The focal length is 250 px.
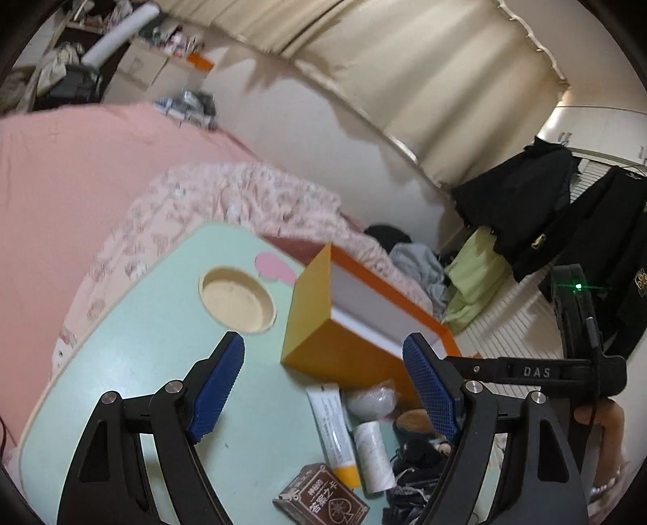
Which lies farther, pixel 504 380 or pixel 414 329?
pixel 414 329

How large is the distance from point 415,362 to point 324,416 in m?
0.110

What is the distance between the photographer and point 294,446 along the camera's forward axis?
14.2 centimetres

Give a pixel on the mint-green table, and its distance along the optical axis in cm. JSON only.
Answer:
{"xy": [133, 363], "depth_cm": 11.1}

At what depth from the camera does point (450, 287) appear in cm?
116.6

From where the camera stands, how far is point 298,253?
39.7cm

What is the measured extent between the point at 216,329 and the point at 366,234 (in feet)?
4.178

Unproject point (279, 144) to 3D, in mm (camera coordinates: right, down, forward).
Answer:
(-234, -701, 1246)

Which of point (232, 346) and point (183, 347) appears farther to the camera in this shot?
point (183, 347)

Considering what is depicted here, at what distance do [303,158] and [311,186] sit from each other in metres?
0.285

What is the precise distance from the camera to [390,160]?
1.257 metres

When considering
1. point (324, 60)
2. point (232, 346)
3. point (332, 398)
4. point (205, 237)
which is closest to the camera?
point (232, 346)

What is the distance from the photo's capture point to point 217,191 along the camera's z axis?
651 millimetres

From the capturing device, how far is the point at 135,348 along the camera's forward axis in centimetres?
11.8

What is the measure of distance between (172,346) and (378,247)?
108.5 cm

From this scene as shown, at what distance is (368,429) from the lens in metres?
0.171

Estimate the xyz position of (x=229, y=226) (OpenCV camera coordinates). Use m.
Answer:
(-0.116, -0.056, 0.296)

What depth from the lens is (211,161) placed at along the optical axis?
2.718ft
